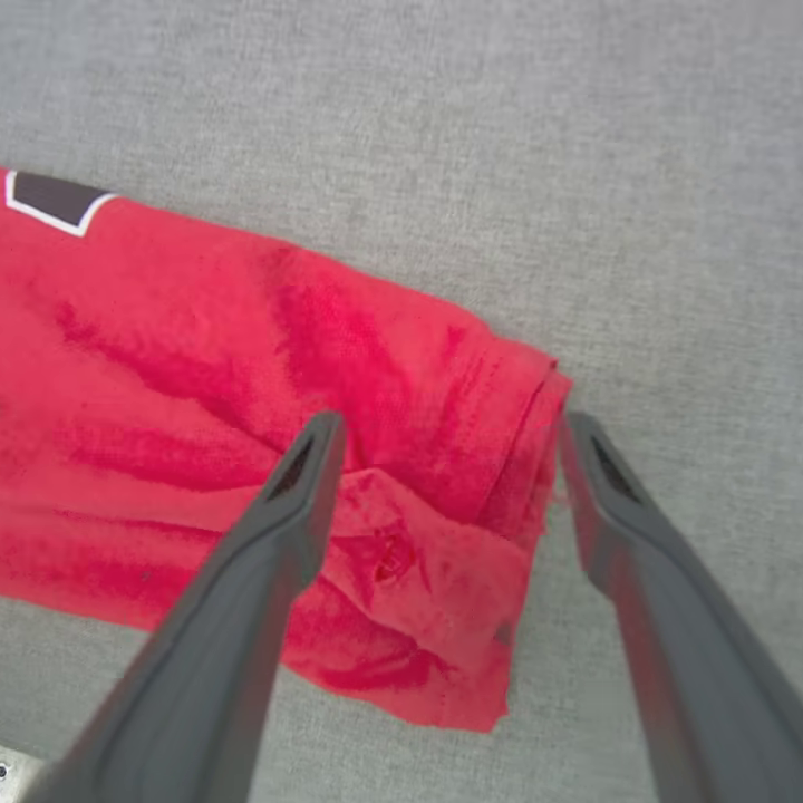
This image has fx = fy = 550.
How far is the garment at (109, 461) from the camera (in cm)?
17.1
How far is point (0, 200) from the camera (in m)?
0.17
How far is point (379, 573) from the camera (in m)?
0.15
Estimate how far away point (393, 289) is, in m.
0.16
